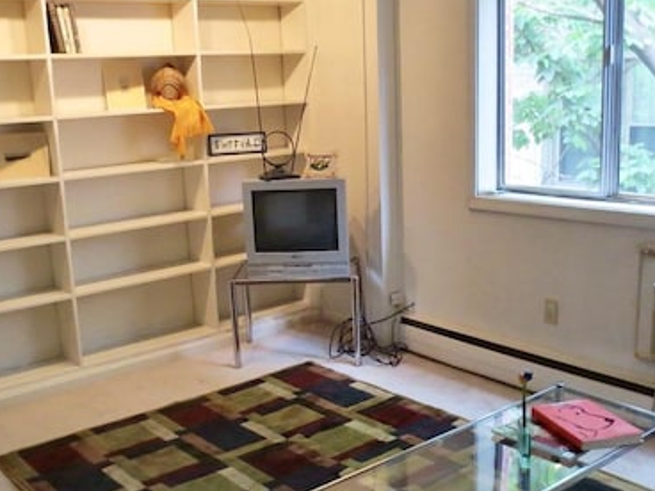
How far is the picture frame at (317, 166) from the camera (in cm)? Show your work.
Edge pixels: (303, 165), (336, 165)
Physical size ≈ 16.4 cm
Size in the image = 336 − 303 = 33 px
Focal length ≈ 790 px
Depth = focal length × physical size / size in the image = 790 × 16.4 / 33 = 392.6 cm
